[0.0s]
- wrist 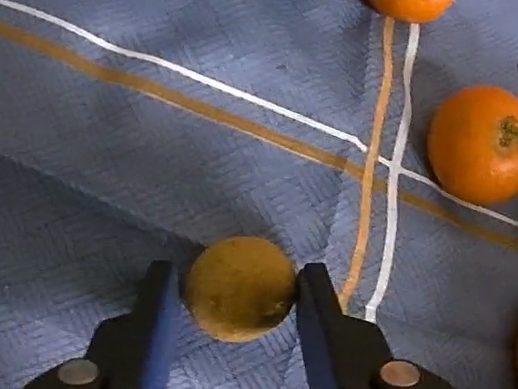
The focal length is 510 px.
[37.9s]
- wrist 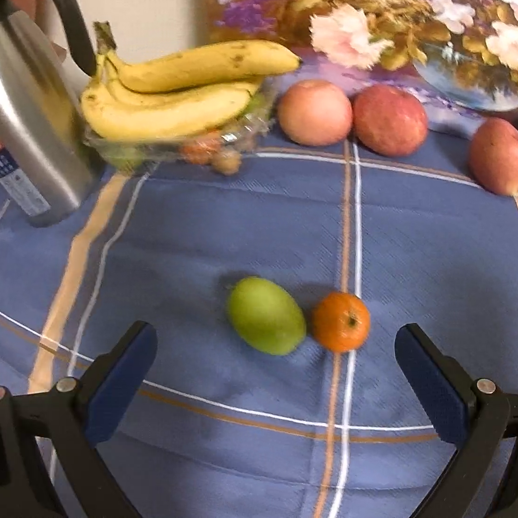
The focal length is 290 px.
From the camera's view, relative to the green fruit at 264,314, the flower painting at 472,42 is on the right.
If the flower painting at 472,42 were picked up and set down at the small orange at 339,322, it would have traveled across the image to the left.
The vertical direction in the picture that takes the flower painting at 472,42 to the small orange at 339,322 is down.
